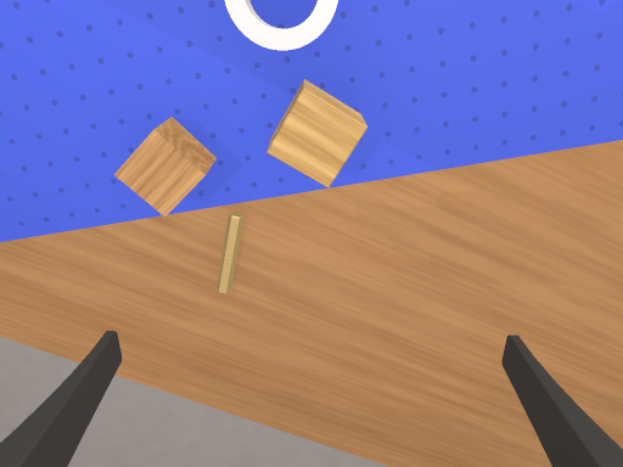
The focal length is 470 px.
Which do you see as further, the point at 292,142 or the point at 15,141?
the point at 15,141

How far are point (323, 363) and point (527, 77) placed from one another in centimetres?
20.2

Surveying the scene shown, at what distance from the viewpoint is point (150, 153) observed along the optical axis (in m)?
0.214

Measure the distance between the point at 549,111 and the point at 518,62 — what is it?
0.099 feet

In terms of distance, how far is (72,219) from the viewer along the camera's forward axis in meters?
0.260

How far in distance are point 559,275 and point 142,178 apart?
0.780ft

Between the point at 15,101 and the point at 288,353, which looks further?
the point at 288,353

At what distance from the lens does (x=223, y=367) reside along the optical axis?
30.6cm

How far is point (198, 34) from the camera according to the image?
0.221 metres

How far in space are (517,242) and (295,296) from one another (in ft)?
0.435

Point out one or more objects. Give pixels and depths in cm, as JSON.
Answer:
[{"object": "block", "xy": [316, 134], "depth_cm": 20.8}, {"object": "cube", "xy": [166, 166], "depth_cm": 21.7}]

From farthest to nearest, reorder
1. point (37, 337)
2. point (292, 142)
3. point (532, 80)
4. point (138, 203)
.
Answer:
point (37, 337) → point (138, 203) → point (532, 80) → point (292, 142)

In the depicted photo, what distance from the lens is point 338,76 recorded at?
0.229 m

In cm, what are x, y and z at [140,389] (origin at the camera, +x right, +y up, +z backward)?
(-51.3, -47.0, -141.3)

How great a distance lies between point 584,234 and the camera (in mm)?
267

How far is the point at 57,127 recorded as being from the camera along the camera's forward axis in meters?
0.239

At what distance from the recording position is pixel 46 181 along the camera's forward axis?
0.251 meters

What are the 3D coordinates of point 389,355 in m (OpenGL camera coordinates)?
(0.050, -0.079, -0.303)
